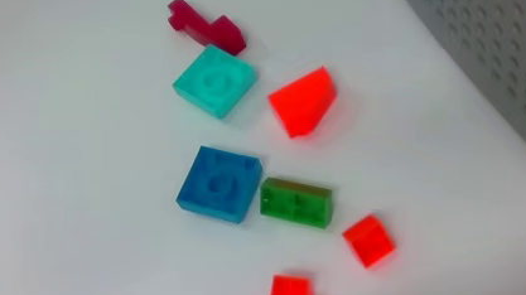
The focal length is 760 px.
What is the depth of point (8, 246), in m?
0.388
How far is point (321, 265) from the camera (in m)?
0.334
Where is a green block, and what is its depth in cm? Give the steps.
Pixel: (289, 201)
Edges: (261, 195), (332, 210)
Apparent span = √((332 - 261)² + (210 - 195)²) = 73 px
Real span ≈ 3.4 cm
Depth = focal length × real span / apparent span = 760 × 3.4 / 73 = 35.4 cm
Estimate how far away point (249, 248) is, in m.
0.348
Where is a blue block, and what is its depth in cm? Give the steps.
Pixel: (221, 182)
Edges: (188, 176), (254, 192)
Apparent span = √((254 - 188)² + (192 - 176)²) = 68 px
Real span ≈ 3.4 cm
Depth = focal length × real span / apparent span = 760 × 3.4 / 68 = 38.0 cm
